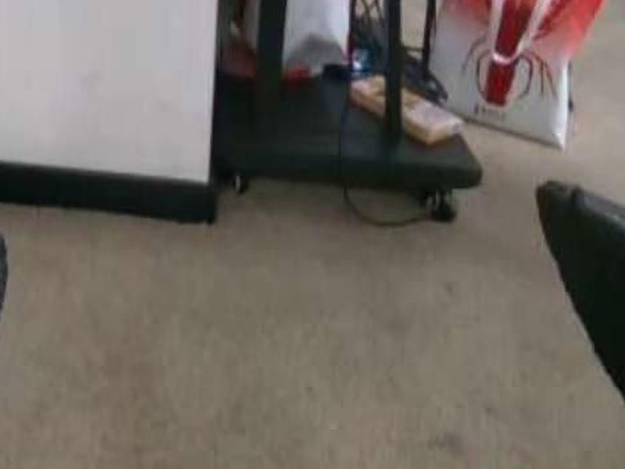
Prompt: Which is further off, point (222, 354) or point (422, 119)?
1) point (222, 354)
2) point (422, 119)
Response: 2) point (422, 119)

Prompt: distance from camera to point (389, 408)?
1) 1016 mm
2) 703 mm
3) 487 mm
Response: 2) 703 mm

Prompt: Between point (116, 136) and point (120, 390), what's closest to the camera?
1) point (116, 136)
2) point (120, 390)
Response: 2) point (120, 390)

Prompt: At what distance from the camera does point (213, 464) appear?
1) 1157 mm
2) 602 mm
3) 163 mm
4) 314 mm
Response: 2) 602 mm

